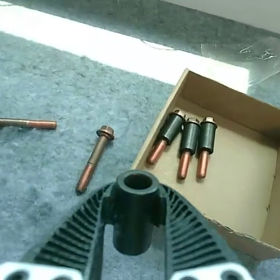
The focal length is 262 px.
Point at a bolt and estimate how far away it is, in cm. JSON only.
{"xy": [93, 160], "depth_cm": 27.6}
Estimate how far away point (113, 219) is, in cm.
11.6
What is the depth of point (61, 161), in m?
0.278
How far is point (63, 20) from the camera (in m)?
0.390
